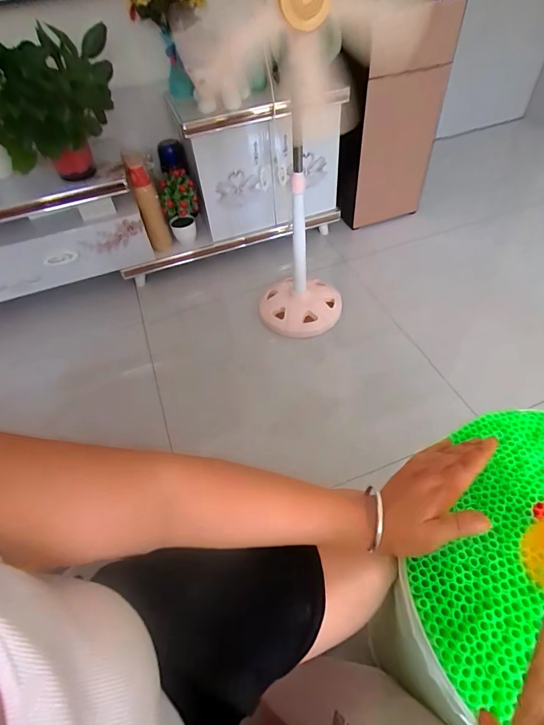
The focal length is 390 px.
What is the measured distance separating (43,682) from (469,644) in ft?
1.056

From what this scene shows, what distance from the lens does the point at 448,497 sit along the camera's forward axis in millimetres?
370

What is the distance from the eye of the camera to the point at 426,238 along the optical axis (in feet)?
5.077

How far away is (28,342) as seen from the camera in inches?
58.84

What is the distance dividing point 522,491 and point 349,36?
1.167m

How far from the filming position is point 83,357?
157.8 cm

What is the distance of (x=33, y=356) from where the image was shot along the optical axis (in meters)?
1.513

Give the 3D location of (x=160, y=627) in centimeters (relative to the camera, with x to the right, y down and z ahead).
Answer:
(-11.2, 26.4, 38.6)

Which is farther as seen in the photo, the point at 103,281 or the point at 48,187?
the point at 103,281

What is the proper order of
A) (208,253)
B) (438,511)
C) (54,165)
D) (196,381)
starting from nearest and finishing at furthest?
(438,511), (54,165), (208,253), (196,381)

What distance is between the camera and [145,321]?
1561 millimetres

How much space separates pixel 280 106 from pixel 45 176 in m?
0.737

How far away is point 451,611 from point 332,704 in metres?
0.288

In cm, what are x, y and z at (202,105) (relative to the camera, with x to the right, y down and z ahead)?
(-20.0, -73.9, 111.5)

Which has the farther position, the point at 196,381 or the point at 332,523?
the point at 196,381

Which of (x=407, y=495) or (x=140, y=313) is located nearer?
(x=407, y=495)

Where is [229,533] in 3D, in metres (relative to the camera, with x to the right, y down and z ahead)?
(-0.040, 0.161, 0.366)

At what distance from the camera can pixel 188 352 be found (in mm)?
1654

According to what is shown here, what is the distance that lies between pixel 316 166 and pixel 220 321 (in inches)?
26.78

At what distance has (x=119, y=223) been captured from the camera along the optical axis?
1.274 metres

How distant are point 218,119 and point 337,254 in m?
0.612

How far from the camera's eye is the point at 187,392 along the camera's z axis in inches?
67.75

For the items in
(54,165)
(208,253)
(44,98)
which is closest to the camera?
(44,98)
